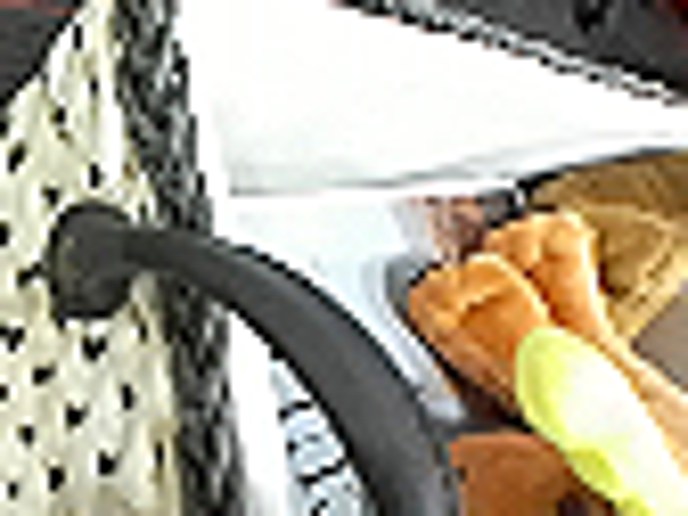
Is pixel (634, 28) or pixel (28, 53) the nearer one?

pixel (28, 53)

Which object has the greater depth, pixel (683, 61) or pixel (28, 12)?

pixel (683, 61)

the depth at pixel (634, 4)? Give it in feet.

6.9

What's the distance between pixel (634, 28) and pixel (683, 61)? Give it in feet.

1.0

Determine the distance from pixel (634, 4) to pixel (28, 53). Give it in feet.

5.8

